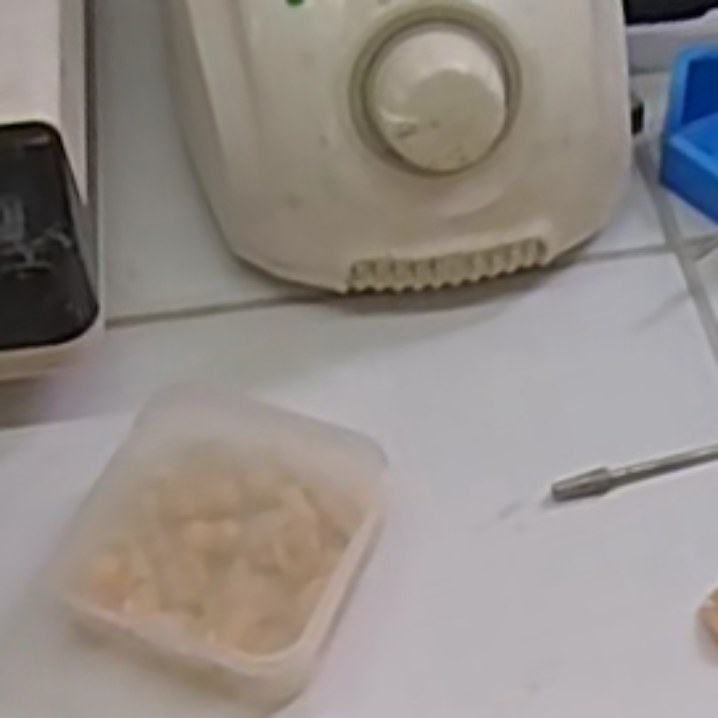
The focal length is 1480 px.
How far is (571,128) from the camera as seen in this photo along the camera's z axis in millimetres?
332

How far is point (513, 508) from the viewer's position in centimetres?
32.1

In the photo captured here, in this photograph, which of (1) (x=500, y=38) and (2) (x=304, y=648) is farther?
(1) (x=500, y=38)

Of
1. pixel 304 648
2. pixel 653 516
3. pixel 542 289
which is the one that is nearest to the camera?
pixel 304 648

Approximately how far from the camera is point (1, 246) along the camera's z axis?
0.981 ft

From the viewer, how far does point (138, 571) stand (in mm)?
308

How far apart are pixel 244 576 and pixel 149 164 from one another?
0.428ft

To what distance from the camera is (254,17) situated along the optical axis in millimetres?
325

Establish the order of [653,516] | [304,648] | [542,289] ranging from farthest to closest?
[542,289] → [653,516] → [304,648]

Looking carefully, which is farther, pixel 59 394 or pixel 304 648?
pixel 59 394

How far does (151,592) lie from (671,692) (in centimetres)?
10.7

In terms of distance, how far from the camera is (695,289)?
355mm

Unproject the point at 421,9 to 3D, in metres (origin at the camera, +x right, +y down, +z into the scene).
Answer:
(0.013, -0.075, 0.314)

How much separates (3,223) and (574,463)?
132mm

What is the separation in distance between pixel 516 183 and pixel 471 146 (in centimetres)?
2.1

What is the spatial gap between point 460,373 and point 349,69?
2.95 inches

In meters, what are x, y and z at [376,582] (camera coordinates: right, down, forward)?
(0.004, 0.046, 0.309)

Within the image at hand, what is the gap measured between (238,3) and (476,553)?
0.13m

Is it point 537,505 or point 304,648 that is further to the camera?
point 537,505

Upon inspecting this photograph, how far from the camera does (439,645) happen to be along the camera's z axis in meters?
0.30

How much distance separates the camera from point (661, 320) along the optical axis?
1.154 feet

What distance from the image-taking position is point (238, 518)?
311 mm

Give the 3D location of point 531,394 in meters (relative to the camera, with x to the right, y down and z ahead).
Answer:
(0.040, 0.008, 0.340)
